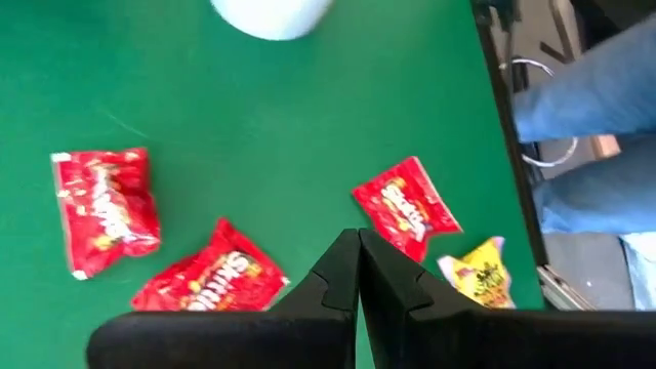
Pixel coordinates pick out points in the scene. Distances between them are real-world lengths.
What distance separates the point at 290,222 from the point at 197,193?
7.4 cm

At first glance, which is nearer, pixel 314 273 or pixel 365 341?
pixel 314 273

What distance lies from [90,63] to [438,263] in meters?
0.32

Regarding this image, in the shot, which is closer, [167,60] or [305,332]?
[305,332]

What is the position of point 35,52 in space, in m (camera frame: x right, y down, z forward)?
(-0.209, -0.096, 0.233)

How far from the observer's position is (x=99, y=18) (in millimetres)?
251

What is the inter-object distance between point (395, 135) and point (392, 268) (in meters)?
0.25

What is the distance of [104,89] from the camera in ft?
0.79

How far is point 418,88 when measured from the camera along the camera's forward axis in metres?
0.33

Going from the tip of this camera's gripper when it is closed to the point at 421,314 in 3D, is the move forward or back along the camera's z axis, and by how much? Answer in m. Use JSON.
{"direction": "back", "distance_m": 0.053}

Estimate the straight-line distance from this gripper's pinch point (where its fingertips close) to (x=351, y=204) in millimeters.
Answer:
174

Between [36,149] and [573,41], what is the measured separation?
7.260 ft

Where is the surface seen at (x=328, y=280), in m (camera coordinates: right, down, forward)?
(0.000, 0.019, 0.069)

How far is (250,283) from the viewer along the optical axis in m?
0.24

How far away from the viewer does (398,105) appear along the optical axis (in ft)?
1.05

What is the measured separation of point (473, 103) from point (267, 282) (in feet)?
0.90

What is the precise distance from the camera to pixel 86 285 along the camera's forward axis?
0.21 m

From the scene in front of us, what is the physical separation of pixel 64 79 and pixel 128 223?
12.2cm

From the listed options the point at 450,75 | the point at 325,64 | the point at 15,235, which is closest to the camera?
the point at 15,235

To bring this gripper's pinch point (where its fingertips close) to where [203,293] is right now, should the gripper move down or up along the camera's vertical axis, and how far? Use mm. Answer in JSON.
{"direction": "down", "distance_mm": 53}

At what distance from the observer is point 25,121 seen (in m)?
0.22

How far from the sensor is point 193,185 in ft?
0.81

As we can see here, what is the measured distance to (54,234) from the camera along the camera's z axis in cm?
21.6

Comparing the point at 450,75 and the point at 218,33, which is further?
the point at 450,75

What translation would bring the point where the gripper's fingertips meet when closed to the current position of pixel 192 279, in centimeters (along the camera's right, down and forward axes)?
(-10.4, 4.4, 11.6)

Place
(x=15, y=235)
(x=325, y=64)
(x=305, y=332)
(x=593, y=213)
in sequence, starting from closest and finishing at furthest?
(x=305, y=332) < (x=15, y=235) < (x=325, y=64) < (x=593, y=213)

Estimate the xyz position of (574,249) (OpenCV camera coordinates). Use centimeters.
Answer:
(106.0, 27.0, 142.7)
